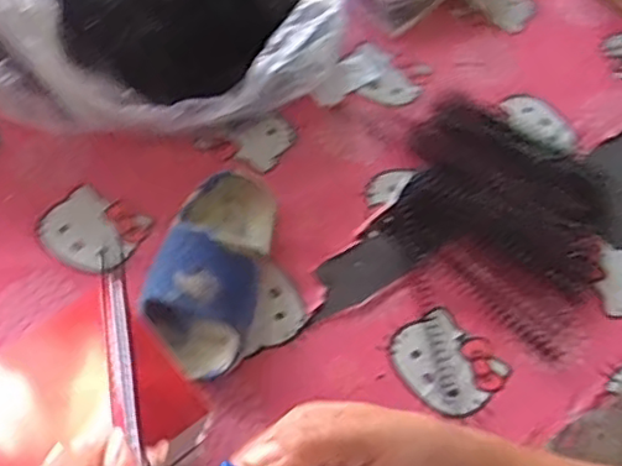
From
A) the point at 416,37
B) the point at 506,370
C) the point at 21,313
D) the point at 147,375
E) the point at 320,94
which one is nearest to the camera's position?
the point at 147,375

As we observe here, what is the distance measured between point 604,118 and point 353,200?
0.26 m

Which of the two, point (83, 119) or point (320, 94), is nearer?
point (83, 119)

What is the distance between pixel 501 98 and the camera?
712 mm

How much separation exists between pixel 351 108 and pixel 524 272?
20.8cm

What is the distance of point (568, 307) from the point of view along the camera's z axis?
59.9 centimetres

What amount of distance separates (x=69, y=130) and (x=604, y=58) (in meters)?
0.52

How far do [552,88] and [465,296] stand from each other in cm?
25.6

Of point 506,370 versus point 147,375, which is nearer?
point 147,375

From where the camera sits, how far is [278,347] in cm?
53.8

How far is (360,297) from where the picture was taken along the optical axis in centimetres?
57.8

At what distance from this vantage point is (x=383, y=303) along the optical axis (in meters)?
0.57

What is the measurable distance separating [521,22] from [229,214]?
39.4 cm

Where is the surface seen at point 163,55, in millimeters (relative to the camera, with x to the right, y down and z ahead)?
(-123, -148, 586)

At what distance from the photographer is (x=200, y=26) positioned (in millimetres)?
595

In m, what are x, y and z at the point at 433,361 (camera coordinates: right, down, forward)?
(0.089, 0.097, 0.557)

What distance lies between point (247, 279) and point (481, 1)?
431mm

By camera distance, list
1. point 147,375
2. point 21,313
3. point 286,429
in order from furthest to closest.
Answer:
point 21,313 → point 147,375 → point 286,429

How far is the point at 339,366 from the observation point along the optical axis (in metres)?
0.54

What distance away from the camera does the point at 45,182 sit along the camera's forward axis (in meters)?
0.58

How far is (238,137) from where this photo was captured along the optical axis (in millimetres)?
635

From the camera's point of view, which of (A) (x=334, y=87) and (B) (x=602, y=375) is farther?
(A) (x=334, y=87)

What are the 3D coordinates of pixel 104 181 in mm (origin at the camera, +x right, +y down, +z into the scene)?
(-175, -44, 590)
